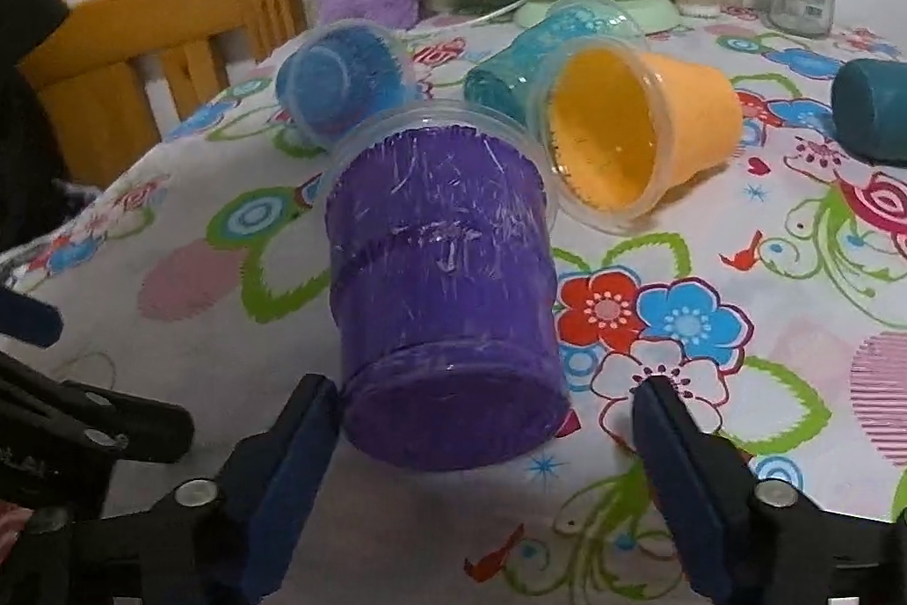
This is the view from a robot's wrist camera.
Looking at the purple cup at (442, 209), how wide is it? 5.3 centimeters
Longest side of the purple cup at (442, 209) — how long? 9.5 centimeters
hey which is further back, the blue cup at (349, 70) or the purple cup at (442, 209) the blue cup
